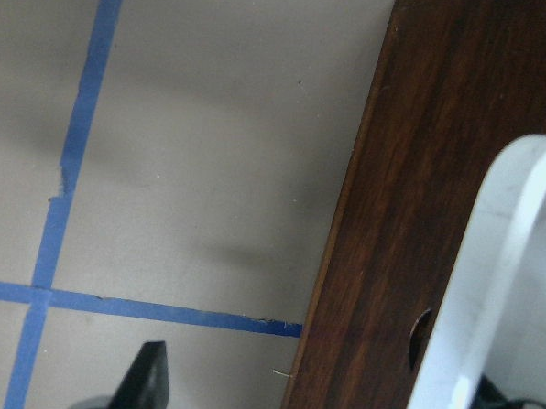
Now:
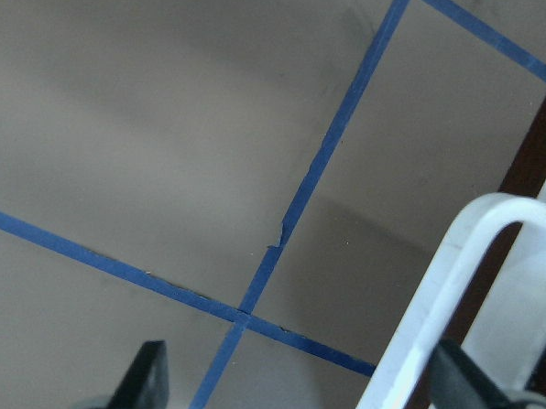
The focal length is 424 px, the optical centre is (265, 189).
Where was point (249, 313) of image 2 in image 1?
[48, 287]
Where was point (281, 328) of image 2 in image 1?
[98, 297]
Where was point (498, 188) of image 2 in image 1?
[332, 80]
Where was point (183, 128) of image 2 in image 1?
out of view
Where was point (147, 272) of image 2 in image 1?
out of view
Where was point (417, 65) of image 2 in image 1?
out of view
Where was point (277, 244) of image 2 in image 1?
[61, 194]
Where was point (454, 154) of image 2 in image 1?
[270, 44]
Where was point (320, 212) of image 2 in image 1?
[110, 143]
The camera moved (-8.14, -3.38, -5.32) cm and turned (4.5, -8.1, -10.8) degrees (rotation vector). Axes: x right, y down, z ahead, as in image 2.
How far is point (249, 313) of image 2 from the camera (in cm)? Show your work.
Same point in image 1: (48, 287)
Lens distortion: small
Corrected for the turn = (48, 287) rotated by (-4.5, 8.1, 10.8) degrees = (99, 280)
Parallax in x = 99 - 249 = -150 px
Pixels from centre = 99 - 265 = -166 px
Depth = (focal length * move right - pixels from centre * move ahead) / parallax = (424 * (-8.14) - (-166) * (-5.32)) / (-150) = (-3451.36 - 883.12) / (-150) = -4334.48 / (-150) = 28.9 cm
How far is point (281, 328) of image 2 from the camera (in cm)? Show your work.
Same point in image 1: (98, 297)
Lens distortion: small
Corrected for the turn = (98, 297) rotated by (-4.5, 8.1, 10.8) degrees = (142, 300)
Parallax in x = 142 - 281 = -139 px
Pixels from centre = 142 - 265 = -123 px
Depth = (focal length * move right - pixels from centre * move ahead) / parallax = (424 * (-8.14) - (-123) * (-5.32)) / (-139) = (-3451.36 - 654.36) / (-139) = -4105.72 / (-139) = 29.5 cm
